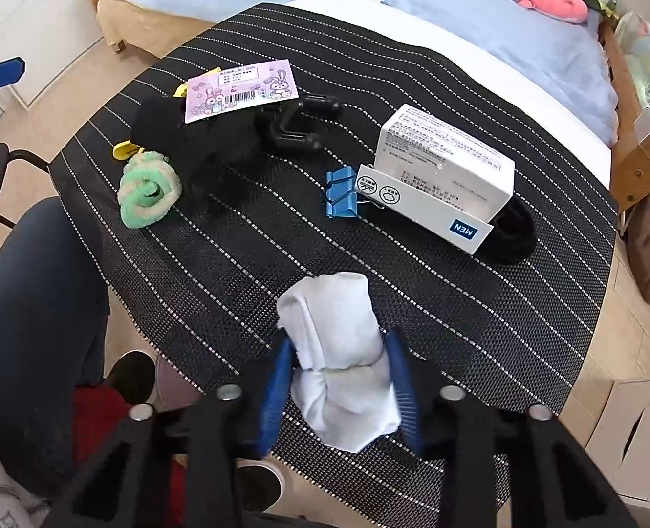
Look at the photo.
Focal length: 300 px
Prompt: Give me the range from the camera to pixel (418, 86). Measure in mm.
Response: Approximately 190 mm.

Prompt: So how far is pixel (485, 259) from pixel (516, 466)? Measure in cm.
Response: They're about 11.7 cm apart.

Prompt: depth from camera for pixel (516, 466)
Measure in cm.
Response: About 5.3 cm.

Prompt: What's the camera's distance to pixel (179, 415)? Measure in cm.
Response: It's roughly 7.3 cm from the lens.

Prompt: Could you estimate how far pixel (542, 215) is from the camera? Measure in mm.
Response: Approximately 159 mm.

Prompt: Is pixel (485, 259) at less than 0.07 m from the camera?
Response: No

